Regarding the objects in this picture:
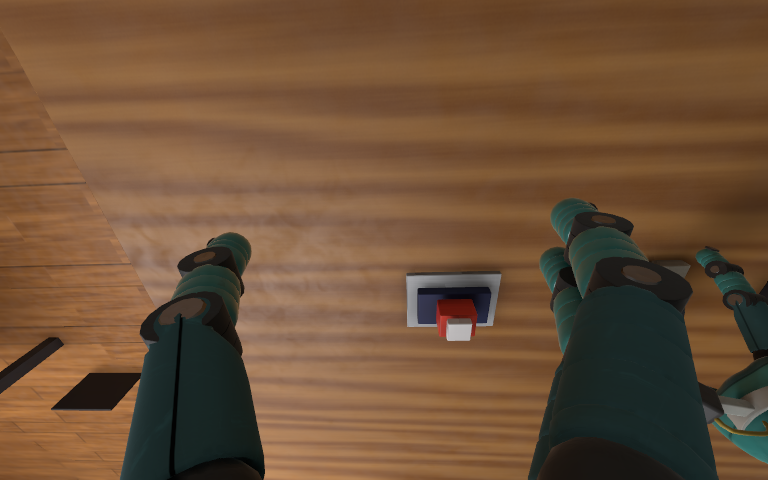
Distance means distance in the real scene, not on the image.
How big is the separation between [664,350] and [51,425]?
3403 millimetres

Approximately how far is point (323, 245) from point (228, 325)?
27.6 centimetres

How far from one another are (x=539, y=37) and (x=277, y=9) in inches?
9.07

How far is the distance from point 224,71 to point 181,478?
32.4 cm

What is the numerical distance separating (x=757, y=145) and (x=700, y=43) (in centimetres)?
12.9

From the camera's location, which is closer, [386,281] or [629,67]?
[629,67]

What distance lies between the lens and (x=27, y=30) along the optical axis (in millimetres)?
262

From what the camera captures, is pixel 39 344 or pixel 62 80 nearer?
pixel 62 80

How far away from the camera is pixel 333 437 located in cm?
56.2

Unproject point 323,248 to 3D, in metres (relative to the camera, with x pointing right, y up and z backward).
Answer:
(-0.076, -0.011, -0.359)

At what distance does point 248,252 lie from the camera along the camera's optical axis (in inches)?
5.03

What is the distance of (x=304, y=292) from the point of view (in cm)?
39.3

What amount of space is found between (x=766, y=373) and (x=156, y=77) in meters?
0.589

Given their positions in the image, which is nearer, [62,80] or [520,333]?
[62,80]

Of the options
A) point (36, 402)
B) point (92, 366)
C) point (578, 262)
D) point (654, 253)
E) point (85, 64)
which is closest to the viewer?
point (578, 262)

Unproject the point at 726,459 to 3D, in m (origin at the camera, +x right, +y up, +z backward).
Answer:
(0.656, -0.420, -0.543)

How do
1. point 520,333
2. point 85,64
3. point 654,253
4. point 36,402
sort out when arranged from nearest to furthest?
1. point 85,64
2. point 654,253
3. point 520,333
4. point 36,402

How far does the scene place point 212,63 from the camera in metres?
0.268

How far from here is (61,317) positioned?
1.520m

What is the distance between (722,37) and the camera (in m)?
0.244

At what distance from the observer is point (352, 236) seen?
34.9cm

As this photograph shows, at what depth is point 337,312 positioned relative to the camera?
1.338 ft

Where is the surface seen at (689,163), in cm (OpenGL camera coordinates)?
(31.6, 7.9, -29.3)
